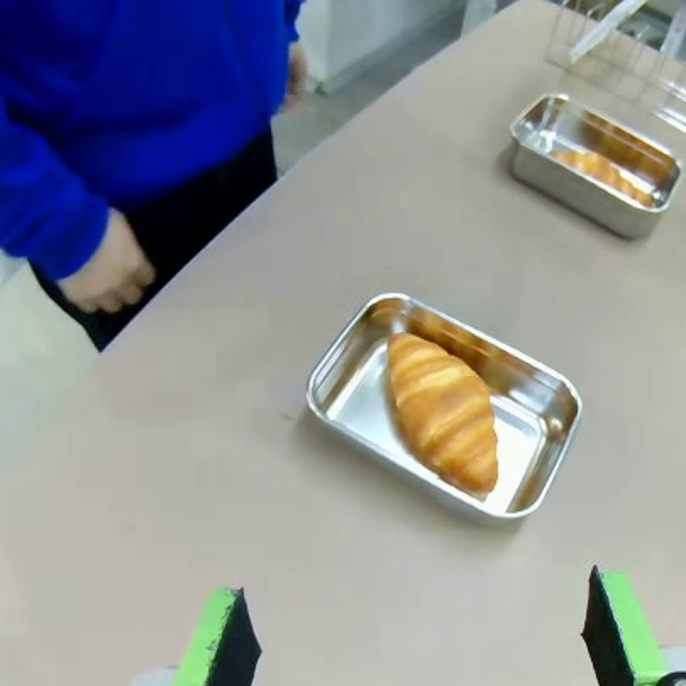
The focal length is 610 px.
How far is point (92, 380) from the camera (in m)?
0.469
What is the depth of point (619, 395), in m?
0.524
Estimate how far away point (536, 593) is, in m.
0.436
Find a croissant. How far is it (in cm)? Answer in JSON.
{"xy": [442, 407], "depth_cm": 44.8}
